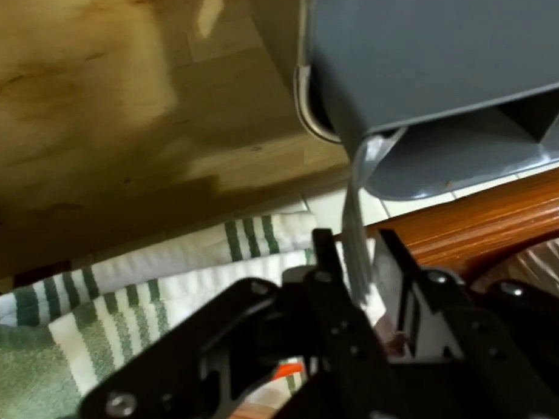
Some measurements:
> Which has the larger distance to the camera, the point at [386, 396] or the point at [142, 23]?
The point at [142, 23].
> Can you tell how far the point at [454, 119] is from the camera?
8.5 in.
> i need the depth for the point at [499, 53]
6.9 in.
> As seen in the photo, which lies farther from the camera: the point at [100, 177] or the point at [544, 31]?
The point at [100, 177].
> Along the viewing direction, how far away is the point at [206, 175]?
15.3 in.
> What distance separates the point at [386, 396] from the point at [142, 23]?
9.9 in.
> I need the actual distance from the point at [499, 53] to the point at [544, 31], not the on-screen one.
1.1 in.
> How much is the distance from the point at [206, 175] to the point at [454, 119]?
9.0 in.
